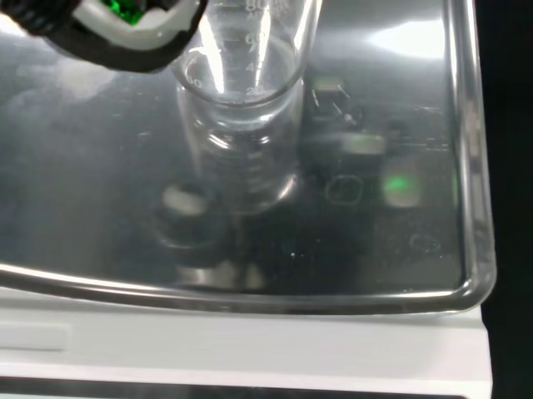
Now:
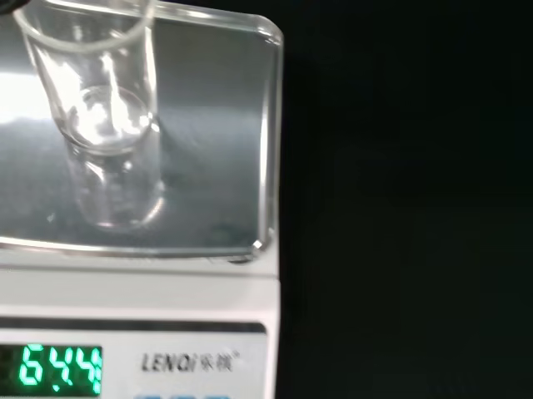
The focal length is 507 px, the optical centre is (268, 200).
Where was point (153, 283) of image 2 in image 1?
[304, 335]
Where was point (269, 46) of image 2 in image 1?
out of view
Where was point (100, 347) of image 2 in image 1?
out of view
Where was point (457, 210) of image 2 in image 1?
out of view
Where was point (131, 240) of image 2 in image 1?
[274, 279]
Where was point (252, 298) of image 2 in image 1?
[449, 359]
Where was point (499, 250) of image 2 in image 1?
out of view
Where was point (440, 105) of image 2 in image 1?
out of view
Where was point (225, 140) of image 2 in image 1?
[399, 114]
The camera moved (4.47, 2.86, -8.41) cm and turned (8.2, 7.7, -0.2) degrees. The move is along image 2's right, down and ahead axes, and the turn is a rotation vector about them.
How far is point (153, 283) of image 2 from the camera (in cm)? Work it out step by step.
In image 1: (304, 335)
Lens distortion: small
Without the rotation = (304, 335) rotated by (-8.2, -7.7, 0.2) degrees = (235, 416)
Disparity in y = 416 − 283 = 133 px
Pixels from centre = 416 − 200 = 216 px
Depth = (focal length × move down − pixels from centre × move ahead) ÷ disparity = (507 × 2.86 − 216 × (-8.41)) ÷ 133 = (1450.02 − (-1816.56)) ÷ 133 = 3266.58 ÷ 133 = 24.6 cm
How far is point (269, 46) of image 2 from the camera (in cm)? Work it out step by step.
In image 1: out of view, so can't triangulate
Depth by eye ≈ 30.5 cm
